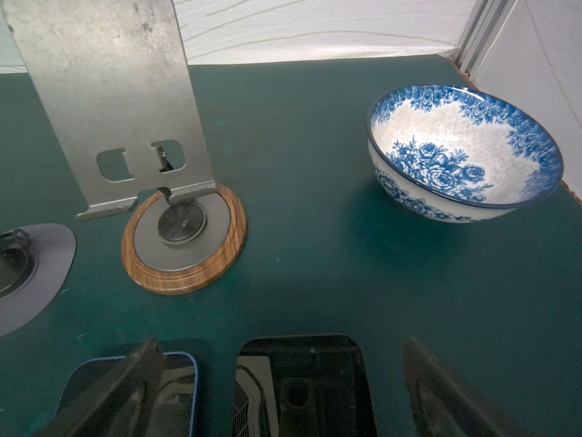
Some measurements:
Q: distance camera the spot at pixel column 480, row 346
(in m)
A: roughly 0.16 meters
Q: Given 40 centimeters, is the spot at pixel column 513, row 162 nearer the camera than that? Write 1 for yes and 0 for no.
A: 1
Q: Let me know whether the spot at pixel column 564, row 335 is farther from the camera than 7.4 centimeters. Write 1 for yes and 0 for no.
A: 1
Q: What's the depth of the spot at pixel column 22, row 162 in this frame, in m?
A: roughly 0.23 meters
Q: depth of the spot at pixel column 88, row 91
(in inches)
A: roughly 4 inches
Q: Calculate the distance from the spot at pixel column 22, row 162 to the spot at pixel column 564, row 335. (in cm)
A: roughly 46 centimeters
